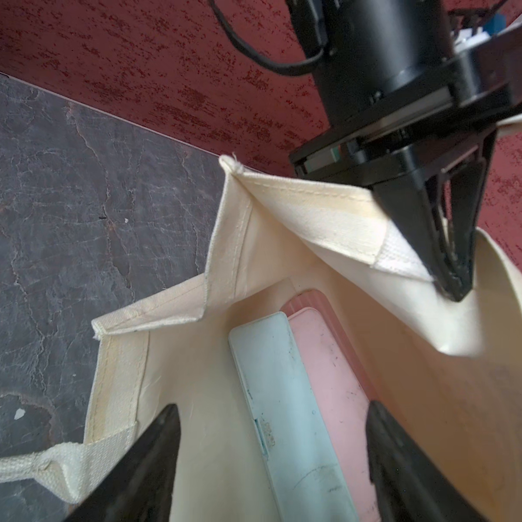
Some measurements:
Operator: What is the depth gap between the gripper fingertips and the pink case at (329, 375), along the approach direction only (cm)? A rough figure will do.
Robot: 17 cm
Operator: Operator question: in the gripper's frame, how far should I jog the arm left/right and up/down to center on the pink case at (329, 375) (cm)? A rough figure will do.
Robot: right 6 cm / down 16 cm
